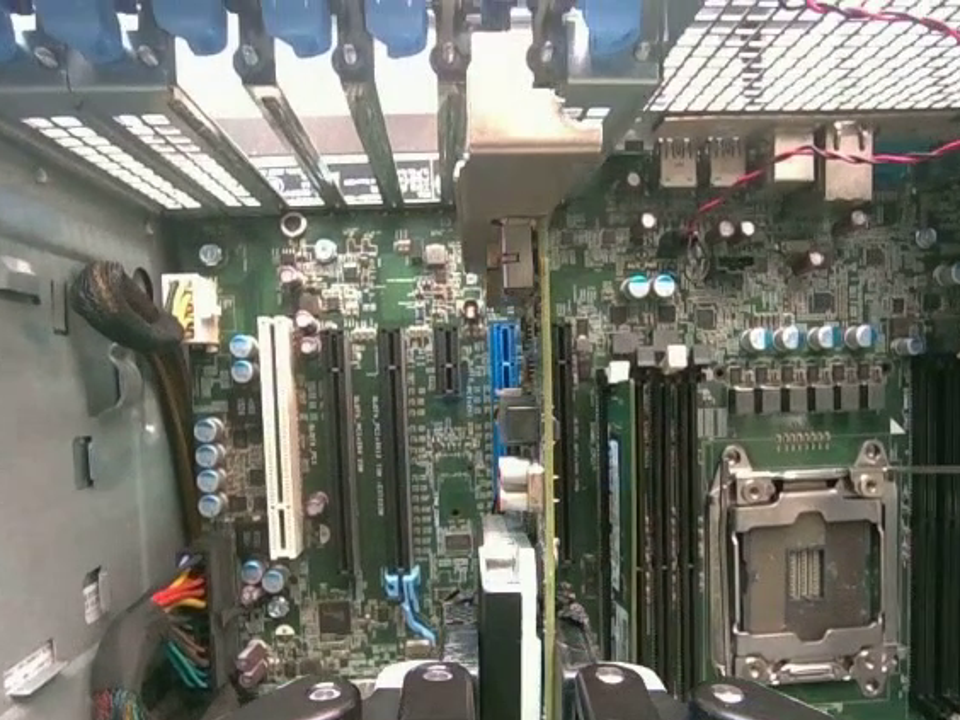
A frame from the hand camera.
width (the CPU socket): 7.7 cm
